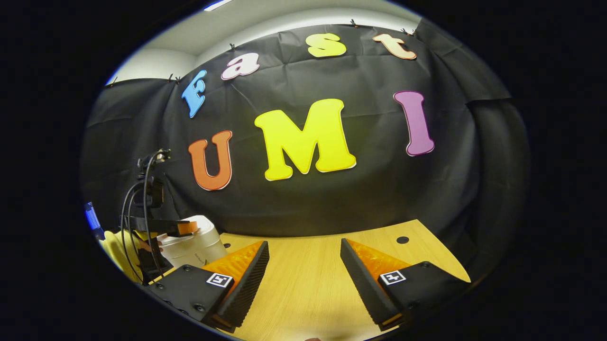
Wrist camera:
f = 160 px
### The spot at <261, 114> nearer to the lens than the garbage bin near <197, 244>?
no

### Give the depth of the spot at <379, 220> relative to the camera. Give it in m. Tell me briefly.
Roughly 0.589 m.

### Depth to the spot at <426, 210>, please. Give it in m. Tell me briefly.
0.534 m from the camera.

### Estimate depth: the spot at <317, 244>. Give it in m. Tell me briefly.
It's roughly 0.596 m from the lens.

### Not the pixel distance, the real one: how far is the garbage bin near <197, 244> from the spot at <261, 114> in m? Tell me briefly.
Around 0.570 m, point to point.

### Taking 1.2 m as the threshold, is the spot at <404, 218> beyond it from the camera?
no

